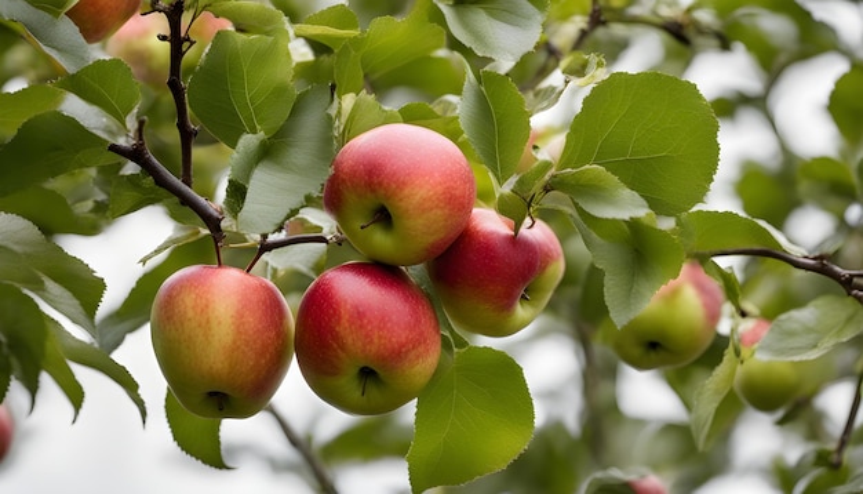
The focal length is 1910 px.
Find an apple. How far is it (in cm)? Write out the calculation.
Pixel: (221, 340)
Edge pixels: (195, 265), (250, 416)
Apparent span = √((250 - 195)² + (416 - 265)²) = 161 px
Physical span ≈ 7.9 cm
Distance from the camera = focal length × physical span / apparent span = 1910 × 7.9 / 161 = 93.7 cm
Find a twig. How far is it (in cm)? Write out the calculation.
Pixel: (291, 242)
Edge pixels: (246, 267), (339, 233)
Apparent span = √((339 - 246)² + (267 - 233)²) = 99 px
Physical span ≈ 5.0 cm
Distance from the camera = focal length × physical span / apparent span = 1910 × 5.0 / 99 = 96.5 cm
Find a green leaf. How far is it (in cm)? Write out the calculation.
Pixel: (648, 138)
Edge pixels: (583, 105), (714, 171)
Apparent span = √((714 - 583)² + (171 - 105)²) = 147 px
Physical span ≈ 7.3 cm
Distance from the camera = focal length × physical span / apparent span = 1910 × 7.3 / 147 = 94.9 cm
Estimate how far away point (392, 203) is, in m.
0.923
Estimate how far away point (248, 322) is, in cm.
93.6
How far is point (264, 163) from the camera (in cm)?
91.3
